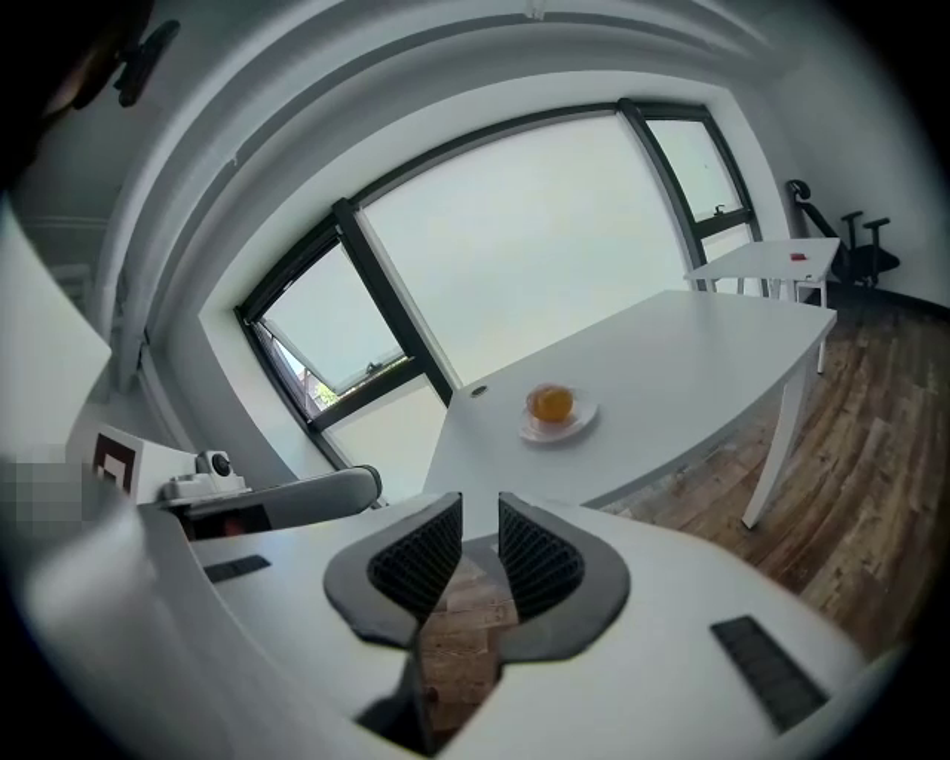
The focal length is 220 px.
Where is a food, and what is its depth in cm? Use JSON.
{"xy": [549, 403], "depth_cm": 34.7}
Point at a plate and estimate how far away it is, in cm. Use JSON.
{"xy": [536, 431], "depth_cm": 38.0}
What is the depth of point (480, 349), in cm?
114.3
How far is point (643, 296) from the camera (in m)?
1.034
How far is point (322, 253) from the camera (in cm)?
89.7
